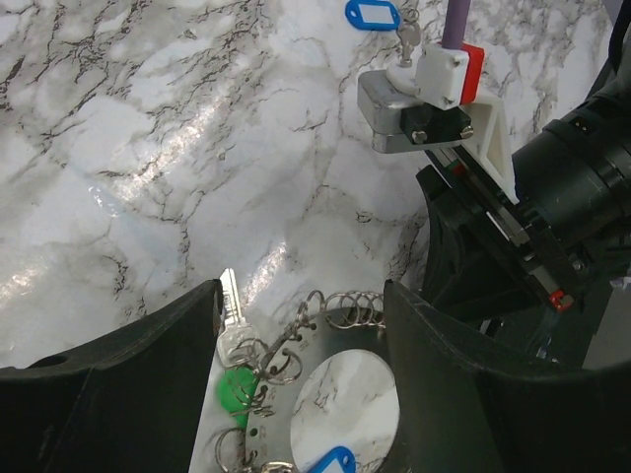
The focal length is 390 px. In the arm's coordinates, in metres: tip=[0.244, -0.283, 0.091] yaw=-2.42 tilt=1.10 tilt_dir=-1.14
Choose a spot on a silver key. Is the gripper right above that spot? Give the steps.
Silver key: at (238, 337)
Spot straight below the gripper: (238, 293)
Error right in the image ~ 0.000 m
Error up in the image ~ -0.024 m
Image right, in the arm's axes = (cos(yaw), sin(yaw)) = (cos(-2.42), sin(-2.42)) = (-0.751, -0.661)
Image up, in the arm's axes = (-sin(yaw), cos(yaw)) = (0.661, -0.751)
Move = error right * image right + error up * image up = 0.000 * (-0.751, -0.661) + (-0.024) * (0.661, -0.751) = (-0.016, 0.018) m
Goal = tip + move = (0.244, -0.283) + (-0.016, 0.018) = (0.228, -0.265) m
Distance to move = sqrt((-0.016)**2 + 0.018**2) = 0.024 m
Lined up (within 0.02 m)? 0.024 >= 0.02, so no
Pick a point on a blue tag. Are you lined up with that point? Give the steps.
Blue tag: at (362, 17)
Spot straight below the gripper: (238, 293)
Error right in the image ~ 0.082 m
Error up in the image ~ 0.197 m
Image right, in the arm's axes = (cos(yaw), sin(yaw)) = (cos(-2.42), sin(-2.42)) = (-0.751, -0.661)
Image up, in the arm's axes = (-sin(yaw), cos(yaw)) = (0.661, -0.751)
Move = error right * image right + error up * image up = 0.082 * (-0.751, -0.661) + 0.197 * (0.661, -0.751) = (0.069, -0.202) m
Goal = tip + move = (0.244, -0.283) + (0.069, -0.202) = (0.313, -0.485) m
Distance to move = sqrt(0.069**2 + (-0.202)**2) = 0.213 m
Lined up (within 0.02 m)? 0.213 >= 0.02, so no
